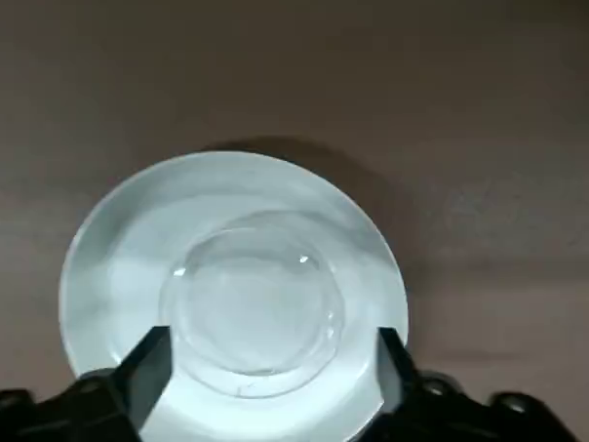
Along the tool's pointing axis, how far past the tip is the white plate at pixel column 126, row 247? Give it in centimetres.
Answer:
5.1 cm.
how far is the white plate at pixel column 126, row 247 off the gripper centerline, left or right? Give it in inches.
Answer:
3.3 in left.
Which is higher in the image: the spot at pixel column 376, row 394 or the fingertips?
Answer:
The fingertips.
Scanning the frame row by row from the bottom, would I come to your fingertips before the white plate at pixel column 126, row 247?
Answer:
Yes.
